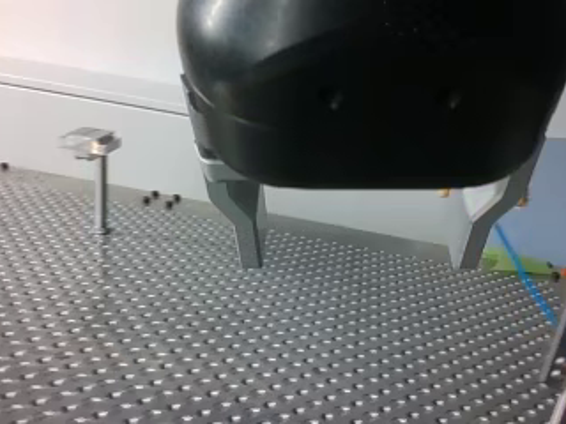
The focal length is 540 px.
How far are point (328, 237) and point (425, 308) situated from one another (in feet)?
0.605

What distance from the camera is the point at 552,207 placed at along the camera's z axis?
0.872 metres

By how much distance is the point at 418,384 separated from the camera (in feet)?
1.338

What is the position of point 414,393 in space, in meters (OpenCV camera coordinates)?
(0.099, 0.137, 0.396)

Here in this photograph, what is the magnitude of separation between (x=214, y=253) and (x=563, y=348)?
15.93 inches

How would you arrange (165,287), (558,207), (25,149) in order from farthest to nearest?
(25,149), (558,207), (165,287)

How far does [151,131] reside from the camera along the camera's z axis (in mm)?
1218

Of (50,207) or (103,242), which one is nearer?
(103,242)

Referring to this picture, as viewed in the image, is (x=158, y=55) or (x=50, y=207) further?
(x=158, y=55)

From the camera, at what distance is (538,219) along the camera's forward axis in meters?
0.840

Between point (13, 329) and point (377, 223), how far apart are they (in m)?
0.894

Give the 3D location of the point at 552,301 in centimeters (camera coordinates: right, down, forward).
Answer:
(30.3, 10.0, 58.5)

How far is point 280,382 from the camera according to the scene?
0.390m

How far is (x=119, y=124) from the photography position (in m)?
1.224

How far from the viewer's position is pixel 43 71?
1.263m

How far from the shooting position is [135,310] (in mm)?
463

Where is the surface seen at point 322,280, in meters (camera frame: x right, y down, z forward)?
(0.042, 0.072, 0.563)

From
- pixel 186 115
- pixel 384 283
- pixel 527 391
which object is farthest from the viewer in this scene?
pixel 186 115

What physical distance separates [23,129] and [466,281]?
3.480 feet

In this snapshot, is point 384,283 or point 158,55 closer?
point 384,283

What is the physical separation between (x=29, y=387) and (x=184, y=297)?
16.0 cm

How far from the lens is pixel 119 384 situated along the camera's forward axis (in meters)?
0.369

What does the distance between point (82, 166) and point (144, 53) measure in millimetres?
292
